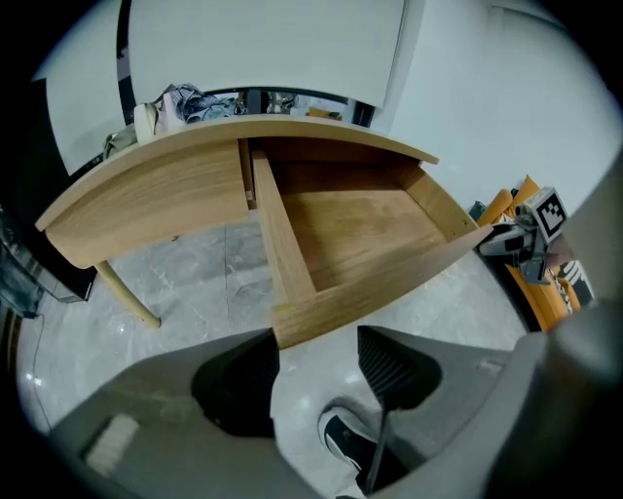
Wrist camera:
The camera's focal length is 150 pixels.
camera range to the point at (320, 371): 334 mm.
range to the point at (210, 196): 158 mm.
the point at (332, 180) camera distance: 251 mm.
